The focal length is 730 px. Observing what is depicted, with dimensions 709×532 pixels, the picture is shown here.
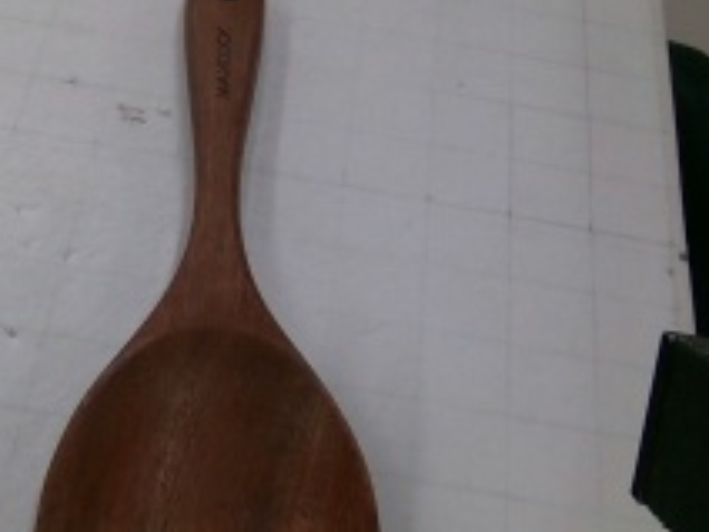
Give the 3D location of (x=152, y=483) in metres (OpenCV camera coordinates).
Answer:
(-0.044, 0.047, 0.151)

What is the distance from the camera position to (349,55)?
23.3cm

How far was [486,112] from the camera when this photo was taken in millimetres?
234

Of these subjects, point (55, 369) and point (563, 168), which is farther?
point (563, 168)

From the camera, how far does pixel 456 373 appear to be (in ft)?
0.63

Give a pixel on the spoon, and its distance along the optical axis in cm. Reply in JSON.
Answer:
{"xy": [215, 419], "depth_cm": 16.0}

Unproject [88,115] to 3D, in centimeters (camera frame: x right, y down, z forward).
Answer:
(-7.7, -4.4, 20.4)

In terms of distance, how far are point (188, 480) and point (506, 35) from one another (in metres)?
0.17

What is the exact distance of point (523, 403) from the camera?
194mm

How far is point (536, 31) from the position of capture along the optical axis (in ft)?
0.83

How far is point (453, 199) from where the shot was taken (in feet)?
0.71

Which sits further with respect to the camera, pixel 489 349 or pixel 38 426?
pixel 489 349

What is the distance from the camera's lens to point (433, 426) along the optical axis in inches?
7.30

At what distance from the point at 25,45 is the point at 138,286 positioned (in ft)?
0.29

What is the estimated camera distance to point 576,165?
232mm

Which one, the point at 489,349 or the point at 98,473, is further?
the point at 489,349

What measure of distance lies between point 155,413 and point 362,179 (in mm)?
93

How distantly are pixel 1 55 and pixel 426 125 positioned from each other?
0.422 ft
